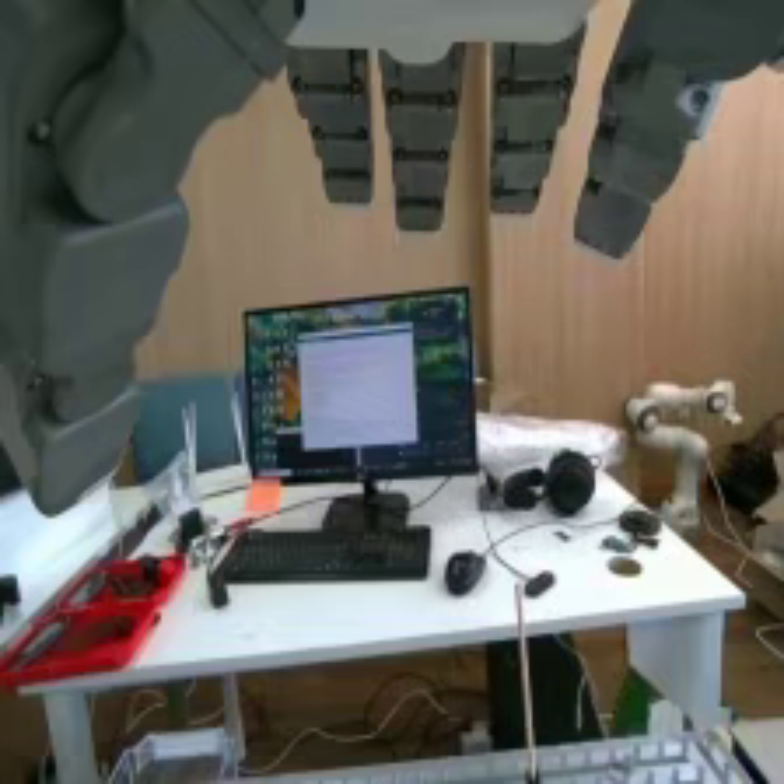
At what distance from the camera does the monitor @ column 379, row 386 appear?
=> about 1.116 m
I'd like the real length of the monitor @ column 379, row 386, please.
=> about 0.532 m
